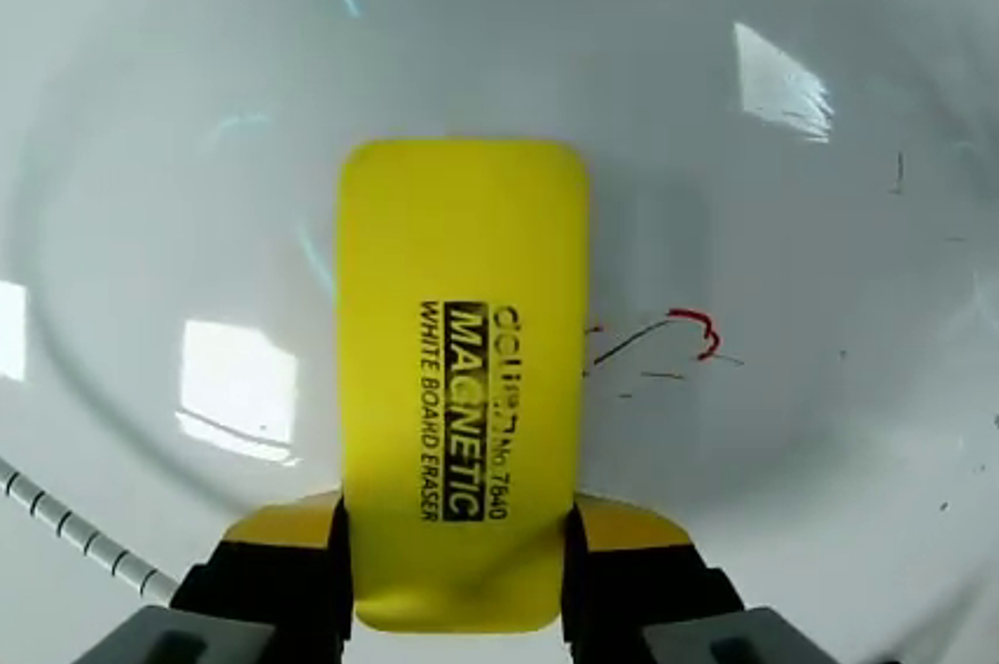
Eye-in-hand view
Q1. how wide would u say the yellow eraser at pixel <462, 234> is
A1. About 4.3 cm.

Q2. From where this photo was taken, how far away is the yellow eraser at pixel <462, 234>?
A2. About 8.5 cm.

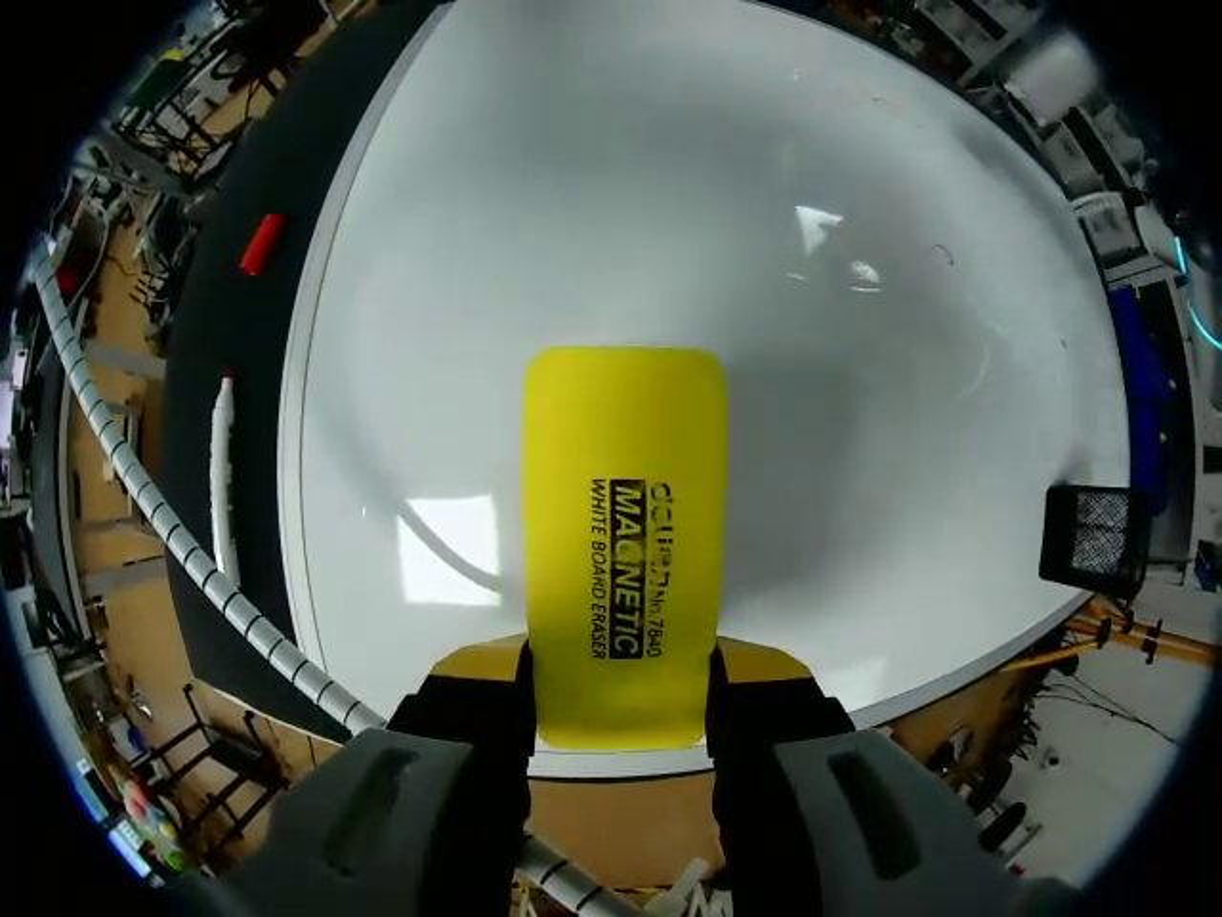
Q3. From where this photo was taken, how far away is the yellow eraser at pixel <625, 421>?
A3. About 8.6 cm.

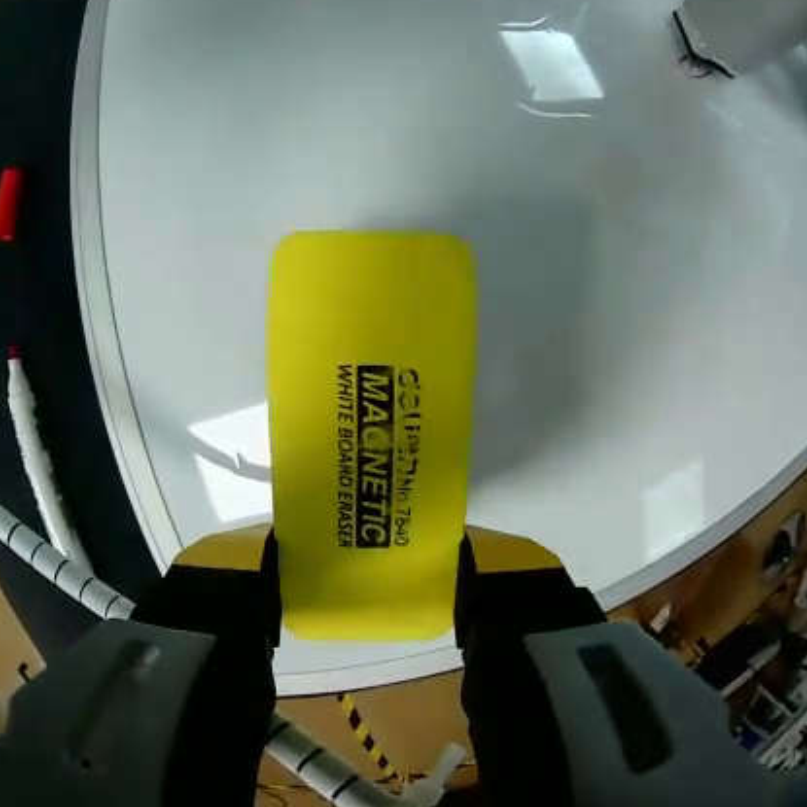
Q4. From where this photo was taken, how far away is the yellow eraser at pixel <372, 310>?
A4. About 8.5 cm.

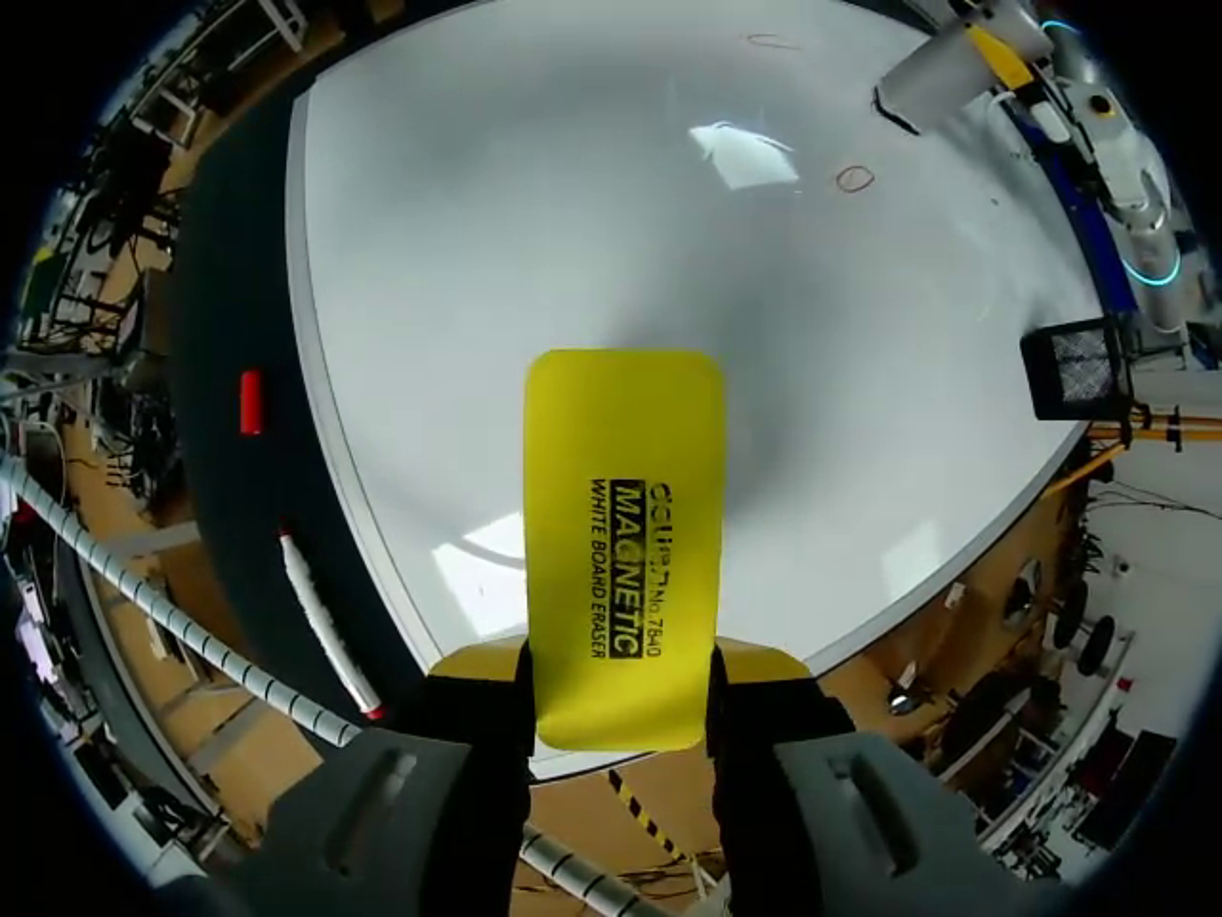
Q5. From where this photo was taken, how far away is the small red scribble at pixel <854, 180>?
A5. About 17.9 cm.

